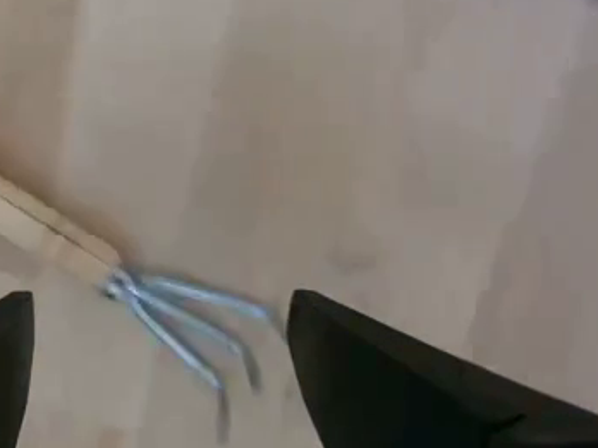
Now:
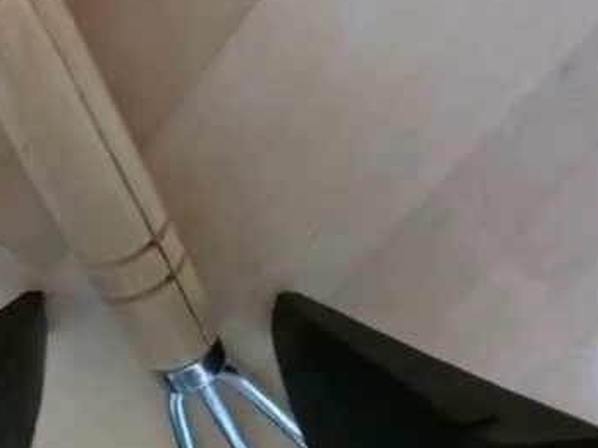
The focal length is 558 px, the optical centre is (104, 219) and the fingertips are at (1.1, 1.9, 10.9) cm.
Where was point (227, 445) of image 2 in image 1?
[185, 325]
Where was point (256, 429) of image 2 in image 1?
[196, 308]
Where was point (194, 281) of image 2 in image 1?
[96, 247]
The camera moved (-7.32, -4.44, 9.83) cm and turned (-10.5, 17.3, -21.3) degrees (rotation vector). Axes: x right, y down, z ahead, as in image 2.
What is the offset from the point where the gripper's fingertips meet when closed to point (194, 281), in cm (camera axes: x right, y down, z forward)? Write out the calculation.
Same point in image 1: (96, 247)
Lens distortion: small
Corrected for the turn = (96, 247) rotated by (10.5, -17.3, 21.3) degrees = (-67, 107)
Parallax in x = -67 - 194 = -261 px
Pixels from centre = -67 - 104 = -171 px
Depth = (focal length × move right - pixels from centre × move ahead) / parallax = (558 × (-7.32) - (-171) × 9.83) / (-261) = (-4084.56 - (-1680.93)) / (-261) = -2403.63 / (-261) = 9.2 cm
Right of the camera = (x - centre x) × depth / focal length = (194 - 104) × 9.2 / 558 = 1.5 cm
Down from the camera = (y - centre y) × depth / focal length = (281 - 219) × 9.2 / 558 = 1.0 cm
From the fingertips = (right, down, depth) - fingertips = (1.5, 1.0, 9.2) - (1.1, 1.9, 10.9) = (0.4, -0.9, -1.7) cm
Is that point where the fingertips would close? maybe
